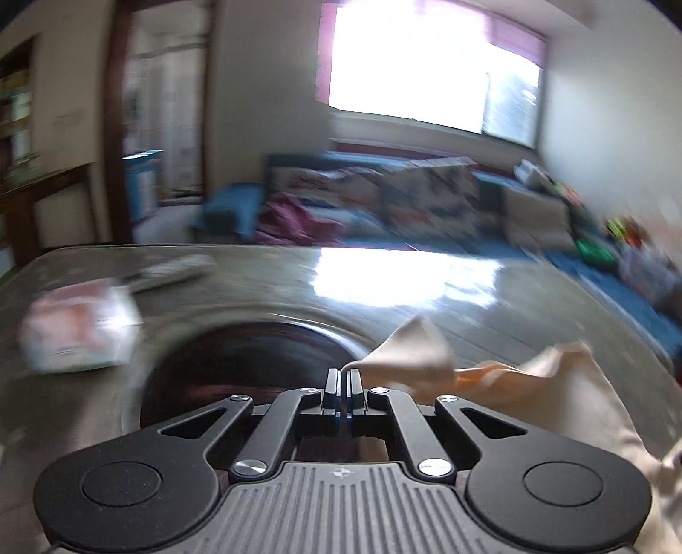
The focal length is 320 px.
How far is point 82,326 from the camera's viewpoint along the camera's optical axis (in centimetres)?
22.4

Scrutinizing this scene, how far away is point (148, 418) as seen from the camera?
0.213m

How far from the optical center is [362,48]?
198.7 cm

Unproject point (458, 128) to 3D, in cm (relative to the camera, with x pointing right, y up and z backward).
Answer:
(102.1, 149.0, -234.7)

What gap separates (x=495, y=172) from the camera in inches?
89.56

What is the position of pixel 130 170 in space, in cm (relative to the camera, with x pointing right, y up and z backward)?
(-184.3, 112.5, -215.1)

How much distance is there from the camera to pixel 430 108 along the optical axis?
2.291 meters

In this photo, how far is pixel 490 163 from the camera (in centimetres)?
243.2

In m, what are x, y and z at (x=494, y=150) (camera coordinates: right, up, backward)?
(1.382, 1.343, -2.384)

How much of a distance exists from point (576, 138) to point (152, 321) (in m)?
3.063

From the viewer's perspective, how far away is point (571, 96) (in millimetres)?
1778

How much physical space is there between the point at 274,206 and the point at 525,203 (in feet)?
5.336

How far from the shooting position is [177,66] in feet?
8.889

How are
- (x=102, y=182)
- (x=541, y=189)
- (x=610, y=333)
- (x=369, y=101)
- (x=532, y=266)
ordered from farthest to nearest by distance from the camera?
1. (x=369, y=101)
2. (x=541, y=189)
3. (x=102, y=182)
4. (x=532, y=266)
5. (x=610, y=333)

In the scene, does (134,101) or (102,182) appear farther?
(134,101)

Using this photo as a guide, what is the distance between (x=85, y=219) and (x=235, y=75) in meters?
1.430

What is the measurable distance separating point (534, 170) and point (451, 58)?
49.26 inches

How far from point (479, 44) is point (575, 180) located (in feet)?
4.887

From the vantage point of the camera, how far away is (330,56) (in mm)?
1473

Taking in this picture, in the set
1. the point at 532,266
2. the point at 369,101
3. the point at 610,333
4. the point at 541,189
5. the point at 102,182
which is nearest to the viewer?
the point at 610,333

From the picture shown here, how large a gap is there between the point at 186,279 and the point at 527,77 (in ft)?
11.079

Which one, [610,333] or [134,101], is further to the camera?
[134,101]
